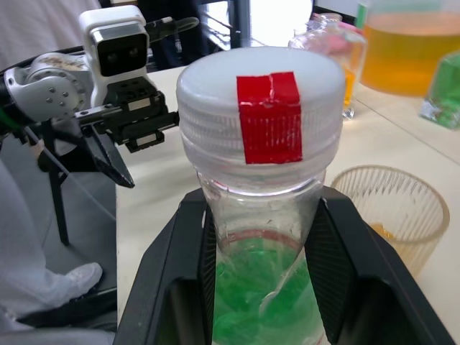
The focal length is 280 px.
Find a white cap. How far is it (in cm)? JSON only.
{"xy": [210, 107], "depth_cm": 5.7}
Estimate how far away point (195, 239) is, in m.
0.07
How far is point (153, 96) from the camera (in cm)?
24.4
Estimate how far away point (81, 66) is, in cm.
27.5
